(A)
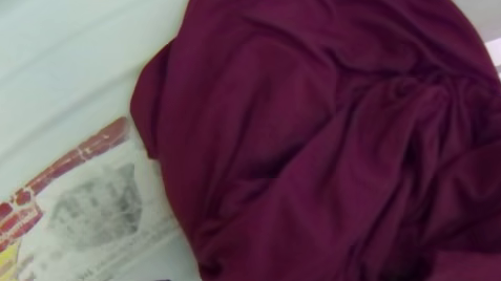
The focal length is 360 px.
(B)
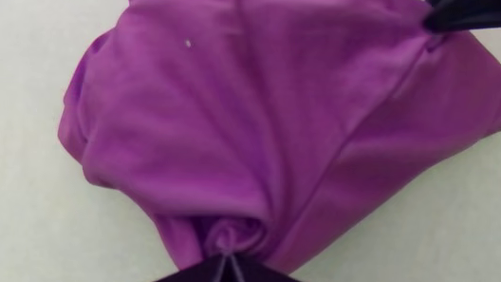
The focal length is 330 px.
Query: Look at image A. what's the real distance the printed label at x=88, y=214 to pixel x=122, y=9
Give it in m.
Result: Approximately 0.111 m.
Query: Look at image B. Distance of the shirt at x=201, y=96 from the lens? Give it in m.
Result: Approximately 0.139 m.
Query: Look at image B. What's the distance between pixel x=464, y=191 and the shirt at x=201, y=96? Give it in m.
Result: Approximately 0.218 m.
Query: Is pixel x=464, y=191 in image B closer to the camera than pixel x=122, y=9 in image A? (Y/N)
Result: N.
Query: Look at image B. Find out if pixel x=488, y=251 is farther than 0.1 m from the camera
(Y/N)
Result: Y.
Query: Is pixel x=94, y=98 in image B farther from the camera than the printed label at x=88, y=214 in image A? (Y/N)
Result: N.
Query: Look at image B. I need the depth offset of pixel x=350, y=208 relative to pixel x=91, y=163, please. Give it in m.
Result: Approximately 0.033 m.
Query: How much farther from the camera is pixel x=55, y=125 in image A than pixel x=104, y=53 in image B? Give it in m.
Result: 0.024 m.
